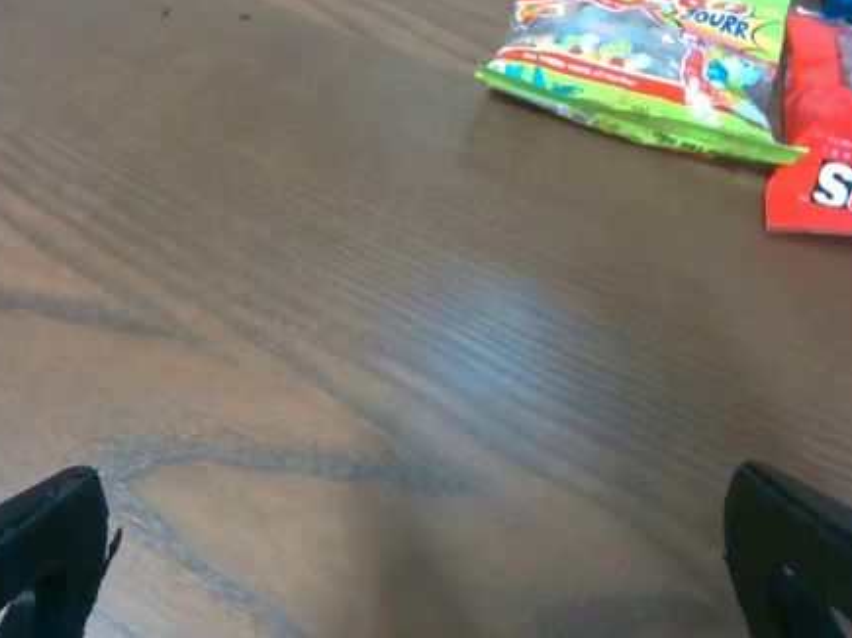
The Haribo bag at pixel (x=645, y=32) right of the gripper?
Yes
Using the camera on the wrist, should the hand be nudged up or down to point right at the Haribo bag at pixel (x=645, y=32)? Reply in plain English.
Needs to go up.
how much further forward from fingertips to the Haribo bag at pixel (x=645, y=32)
Use inches. Reply in plain English.
Roughly 10.1 inches.
